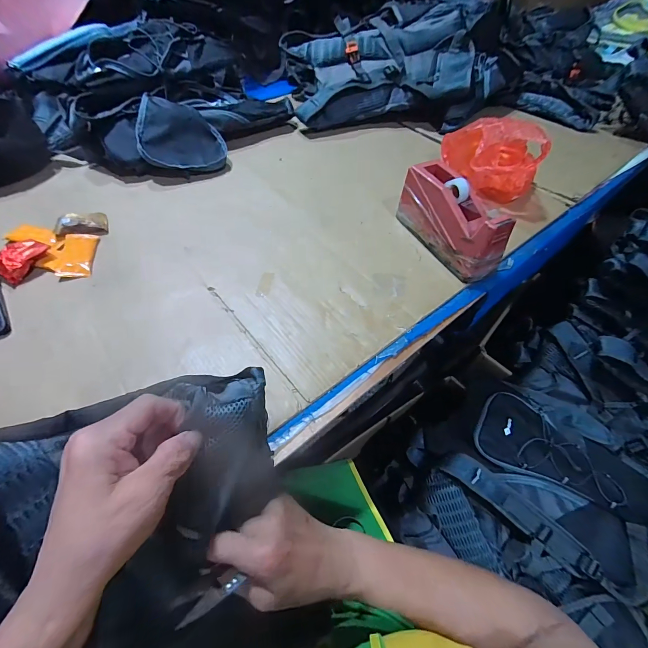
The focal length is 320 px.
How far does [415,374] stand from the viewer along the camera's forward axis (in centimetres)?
120.7

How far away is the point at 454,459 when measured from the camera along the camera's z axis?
0.678m

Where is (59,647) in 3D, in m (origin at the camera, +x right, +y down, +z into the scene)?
(-0.138, 0.169, 0.169)

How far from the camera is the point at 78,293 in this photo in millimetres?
495

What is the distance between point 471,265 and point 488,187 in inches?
11.10

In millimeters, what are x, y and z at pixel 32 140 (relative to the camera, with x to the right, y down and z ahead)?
(-608, -384, 675)

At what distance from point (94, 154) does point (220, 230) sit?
36.3cm

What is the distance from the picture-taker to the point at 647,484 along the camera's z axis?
666mm

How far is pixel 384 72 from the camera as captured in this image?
2.759 feet

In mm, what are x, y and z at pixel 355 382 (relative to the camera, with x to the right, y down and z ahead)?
(41, 77, 425)

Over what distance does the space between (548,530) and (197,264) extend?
0.818m

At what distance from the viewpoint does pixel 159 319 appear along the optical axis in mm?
473

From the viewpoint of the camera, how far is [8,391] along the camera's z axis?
1.288ft

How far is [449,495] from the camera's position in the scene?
0.664 meters

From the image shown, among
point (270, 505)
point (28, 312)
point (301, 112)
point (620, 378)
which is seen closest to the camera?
point (270, 505)

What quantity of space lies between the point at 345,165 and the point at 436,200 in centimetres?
27.1

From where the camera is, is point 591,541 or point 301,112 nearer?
point 591,541

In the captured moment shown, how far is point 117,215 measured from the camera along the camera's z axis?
599 millimetres

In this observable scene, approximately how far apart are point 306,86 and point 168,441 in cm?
94.3

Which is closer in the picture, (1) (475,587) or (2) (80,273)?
(1) (475,587)

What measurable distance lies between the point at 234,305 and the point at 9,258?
346mm

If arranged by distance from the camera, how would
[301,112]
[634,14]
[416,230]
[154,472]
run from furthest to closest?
[634,14] → [301,112] → [416,230] → [154,472]

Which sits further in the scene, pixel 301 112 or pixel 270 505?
pixel 301 112
